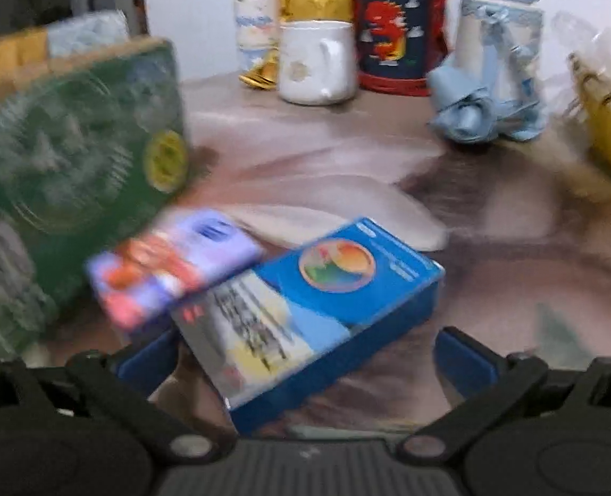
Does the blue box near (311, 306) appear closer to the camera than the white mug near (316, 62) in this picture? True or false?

true

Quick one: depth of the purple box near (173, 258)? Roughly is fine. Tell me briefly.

The purple box near (173, 258) appears at a camera distance of 17 cm.

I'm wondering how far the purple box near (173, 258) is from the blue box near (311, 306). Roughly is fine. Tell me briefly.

distance from the blue box near (311, 306) to the purple box near (173, 258) is roughly 7 cm

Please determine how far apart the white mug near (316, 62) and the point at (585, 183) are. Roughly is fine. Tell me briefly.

The Euclidean distance from the white mug near (316, 62) to the point at (585, 183) measures 27 cm.

